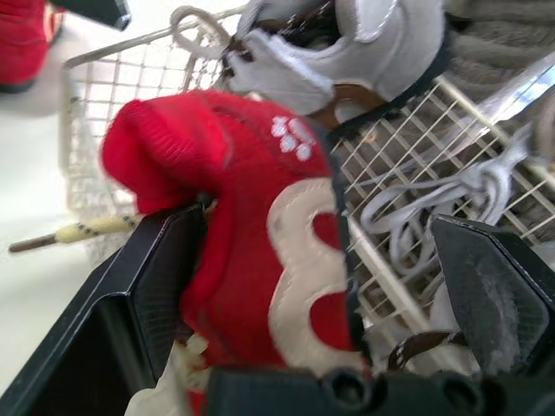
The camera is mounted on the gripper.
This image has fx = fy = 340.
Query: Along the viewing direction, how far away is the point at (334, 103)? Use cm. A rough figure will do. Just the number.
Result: 18
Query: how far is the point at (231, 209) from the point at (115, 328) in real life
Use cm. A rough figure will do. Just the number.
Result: 3
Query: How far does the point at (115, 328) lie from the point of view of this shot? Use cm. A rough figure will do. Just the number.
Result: 6
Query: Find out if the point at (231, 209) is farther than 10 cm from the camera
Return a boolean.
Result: False
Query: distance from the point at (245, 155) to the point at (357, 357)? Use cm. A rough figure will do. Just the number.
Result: 5
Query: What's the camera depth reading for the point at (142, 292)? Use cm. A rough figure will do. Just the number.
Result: 6
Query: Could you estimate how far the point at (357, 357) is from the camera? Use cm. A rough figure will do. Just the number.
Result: 8
